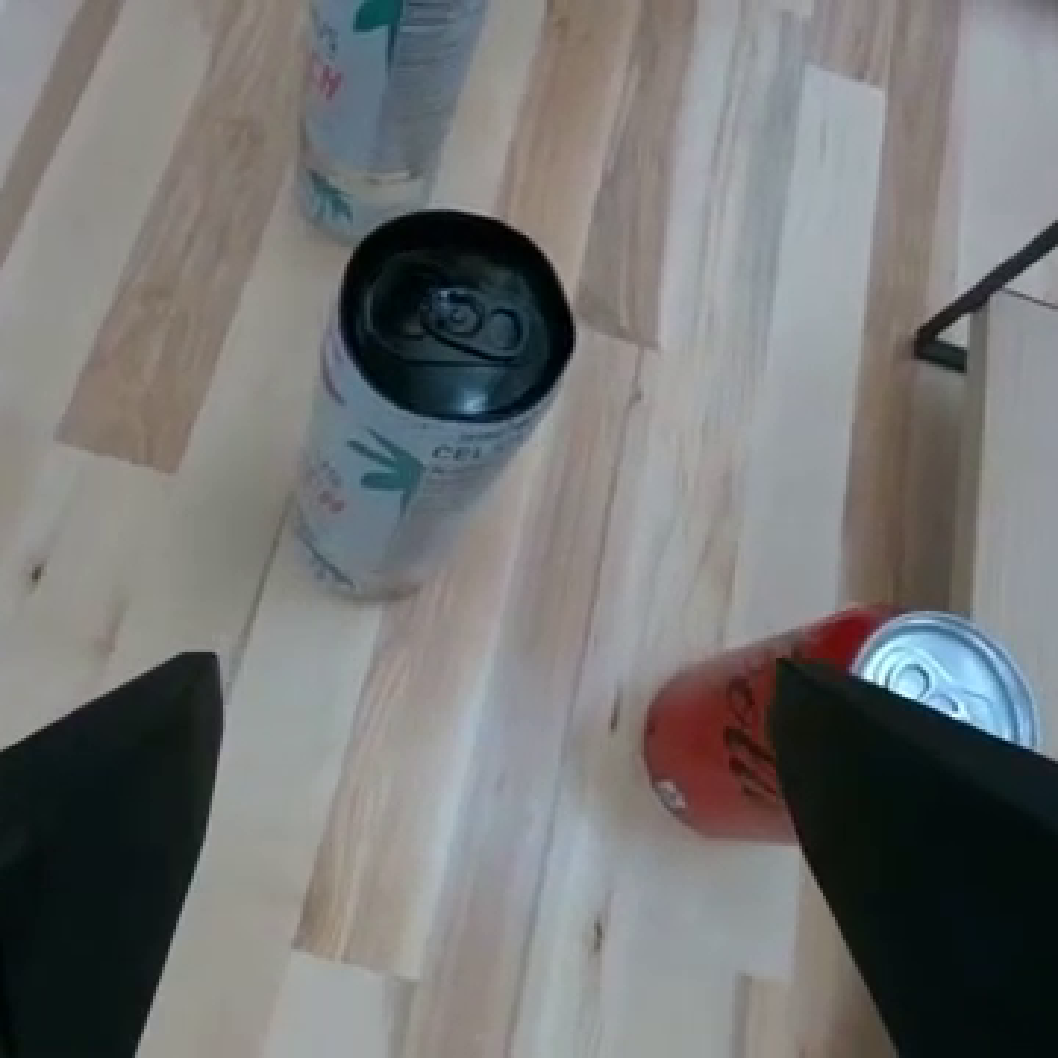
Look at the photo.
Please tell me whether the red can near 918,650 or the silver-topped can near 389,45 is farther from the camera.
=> The silver-topped can.
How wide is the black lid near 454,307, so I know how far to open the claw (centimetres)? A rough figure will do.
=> ~5 cm.
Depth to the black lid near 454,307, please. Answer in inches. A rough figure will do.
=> ~8 in.
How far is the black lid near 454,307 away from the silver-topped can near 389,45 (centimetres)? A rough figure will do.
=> ~13 cm.
